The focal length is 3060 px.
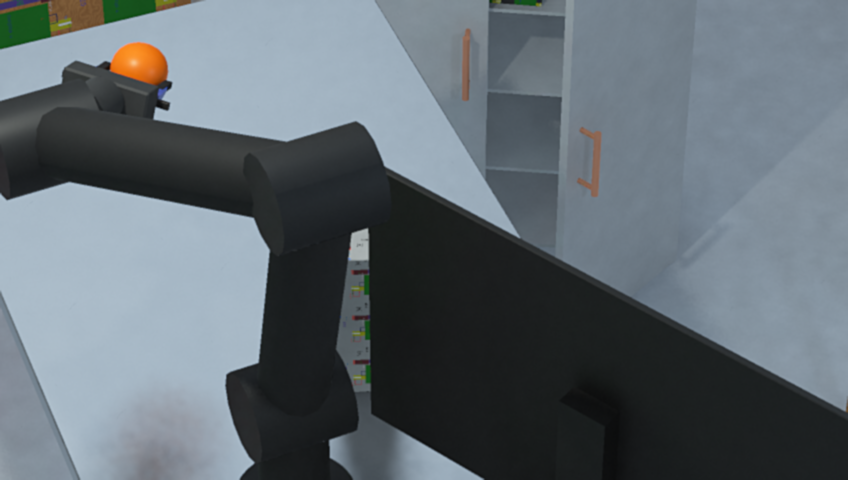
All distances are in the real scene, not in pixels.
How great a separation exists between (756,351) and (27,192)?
1.79 metres

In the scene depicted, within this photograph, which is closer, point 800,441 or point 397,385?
point 800,441

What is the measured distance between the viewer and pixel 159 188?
292.4cm

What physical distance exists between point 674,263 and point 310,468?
5.619ft

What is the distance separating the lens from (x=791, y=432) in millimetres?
2805

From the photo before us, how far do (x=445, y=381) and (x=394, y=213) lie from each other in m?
0.20

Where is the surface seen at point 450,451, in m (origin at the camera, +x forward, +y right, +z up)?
(3.180, 0.027, -0.219)

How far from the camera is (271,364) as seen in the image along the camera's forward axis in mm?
3005

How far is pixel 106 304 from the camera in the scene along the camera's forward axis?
11.357 feet

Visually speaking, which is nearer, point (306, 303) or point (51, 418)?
point (306, 303)

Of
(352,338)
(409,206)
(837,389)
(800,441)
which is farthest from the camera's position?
(837,389)

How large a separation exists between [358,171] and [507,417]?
41.8 centimetres

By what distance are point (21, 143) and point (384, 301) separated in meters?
0.40

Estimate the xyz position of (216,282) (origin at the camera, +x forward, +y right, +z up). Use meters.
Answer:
(3.488, -0.236, -0.048)

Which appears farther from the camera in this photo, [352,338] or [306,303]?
[352,338]

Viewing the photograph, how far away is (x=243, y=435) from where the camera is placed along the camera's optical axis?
311.7 centimetres

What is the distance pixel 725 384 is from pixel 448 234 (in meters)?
0.33

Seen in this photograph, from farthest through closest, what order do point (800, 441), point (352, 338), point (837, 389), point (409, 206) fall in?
1. point (837, 389)
2. point (352, 338)
3. point (409, 206)
4. point (800, 441)

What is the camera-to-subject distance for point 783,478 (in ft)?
9.35

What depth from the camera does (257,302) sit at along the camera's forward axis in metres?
3.46

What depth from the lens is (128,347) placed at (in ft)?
11.19

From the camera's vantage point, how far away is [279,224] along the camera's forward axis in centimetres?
276.1

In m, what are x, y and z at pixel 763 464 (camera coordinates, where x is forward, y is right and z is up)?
(2.857, 0.317, -0.209)
